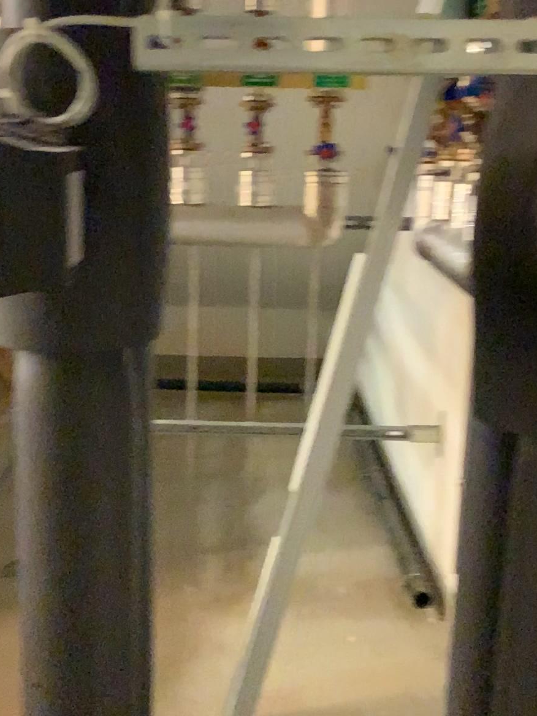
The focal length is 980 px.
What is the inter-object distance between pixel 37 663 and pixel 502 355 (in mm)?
689

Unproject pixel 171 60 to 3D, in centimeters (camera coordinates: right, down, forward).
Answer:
(-10, -29, 96)

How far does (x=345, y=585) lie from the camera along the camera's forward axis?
3.36 meters

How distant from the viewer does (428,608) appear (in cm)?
326

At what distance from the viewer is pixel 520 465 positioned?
3.92 feet

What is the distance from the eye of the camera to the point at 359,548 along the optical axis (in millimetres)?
3625

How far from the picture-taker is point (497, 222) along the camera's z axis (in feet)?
3.56

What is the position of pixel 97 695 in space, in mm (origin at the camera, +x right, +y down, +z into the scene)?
(-223, 440, 1262)

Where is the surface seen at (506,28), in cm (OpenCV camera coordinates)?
(23, -32, 97)

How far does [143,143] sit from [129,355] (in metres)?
0.28

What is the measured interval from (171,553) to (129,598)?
7.66ft

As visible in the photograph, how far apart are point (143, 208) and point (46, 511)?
0.38 m

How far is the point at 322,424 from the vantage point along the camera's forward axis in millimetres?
2105

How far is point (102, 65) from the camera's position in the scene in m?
1.03

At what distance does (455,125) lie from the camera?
205cm

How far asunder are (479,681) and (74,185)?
1.05 m

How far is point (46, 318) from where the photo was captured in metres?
1.02
